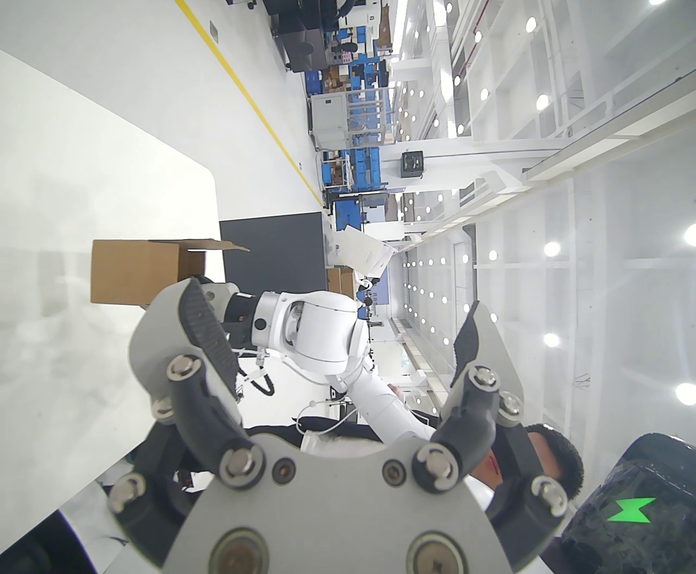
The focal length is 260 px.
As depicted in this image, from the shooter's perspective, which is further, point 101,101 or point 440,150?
point 440,150

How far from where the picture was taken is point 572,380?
12.421 ft

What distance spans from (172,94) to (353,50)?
3.727 metres

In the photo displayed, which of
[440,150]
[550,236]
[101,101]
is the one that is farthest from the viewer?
[440,150]

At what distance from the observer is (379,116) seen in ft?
17.616

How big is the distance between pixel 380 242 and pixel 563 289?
4425 mm

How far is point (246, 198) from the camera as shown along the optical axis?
245.6 centimetres

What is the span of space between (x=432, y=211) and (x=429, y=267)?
1562 millimetres

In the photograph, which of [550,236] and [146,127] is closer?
[146,127]

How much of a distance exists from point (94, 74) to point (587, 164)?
17.681 ft

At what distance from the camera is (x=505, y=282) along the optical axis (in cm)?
511.8

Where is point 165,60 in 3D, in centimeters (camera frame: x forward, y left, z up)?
(139.5, 101.6, 134.1)

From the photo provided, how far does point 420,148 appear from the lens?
4.959 m

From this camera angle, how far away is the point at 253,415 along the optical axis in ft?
7.914

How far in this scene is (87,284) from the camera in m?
0.381

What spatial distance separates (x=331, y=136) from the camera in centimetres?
543.4

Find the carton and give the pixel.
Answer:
(136,270)

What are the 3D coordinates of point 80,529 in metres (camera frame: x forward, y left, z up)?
(0.576, 0.673, -0.622)
